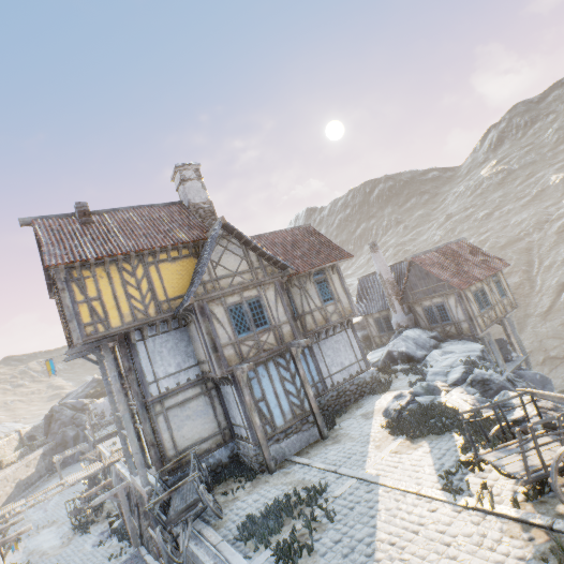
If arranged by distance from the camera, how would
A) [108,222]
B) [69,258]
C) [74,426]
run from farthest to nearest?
[74,426] > [108,222] > [69,258]

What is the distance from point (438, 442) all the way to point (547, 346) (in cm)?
3366

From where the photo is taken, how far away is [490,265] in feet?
81.5

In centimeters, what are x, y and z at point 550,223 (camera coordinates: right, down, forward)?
(4194, -922, 5451)

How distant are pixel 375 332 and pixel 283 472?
1804cm

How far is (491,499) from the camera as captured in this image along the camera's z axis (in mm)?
7417

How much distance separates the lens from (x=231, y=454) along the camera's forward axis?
14.8m

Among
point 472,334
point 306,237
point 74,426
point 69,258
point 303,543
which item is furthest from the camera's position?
point 74,426

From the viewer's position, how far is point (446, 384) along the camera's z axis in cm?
1501

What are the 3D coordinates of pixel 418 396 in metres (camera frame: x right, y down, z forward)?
(5.49, 4.60, 14.16)

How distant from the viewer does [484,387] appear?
14069 millimetres

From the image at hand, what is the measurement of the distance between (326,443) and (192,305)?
7659 mm

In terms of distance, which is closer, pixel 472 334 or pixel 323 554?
pixel 323 554

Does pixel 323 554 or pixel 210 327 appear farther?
pixel 210 327

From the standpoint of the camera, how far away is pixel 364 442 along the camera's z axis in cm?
1278

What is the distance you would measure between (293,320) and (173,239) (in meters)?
6.50

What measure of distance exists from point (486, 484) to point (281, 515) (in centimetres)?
542

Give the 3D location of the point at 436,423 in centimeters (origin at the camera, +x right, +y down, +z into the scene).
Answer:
(524, 478, 1195)

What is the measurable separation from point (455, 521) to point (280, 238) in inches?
579

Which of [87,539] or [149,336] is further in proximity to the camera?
[87,539]

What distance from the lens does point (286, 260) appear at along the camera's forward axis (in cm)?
1792

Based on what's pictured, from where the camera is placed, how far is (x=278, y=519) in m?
9.76

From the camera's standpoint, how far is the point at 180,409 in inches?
565
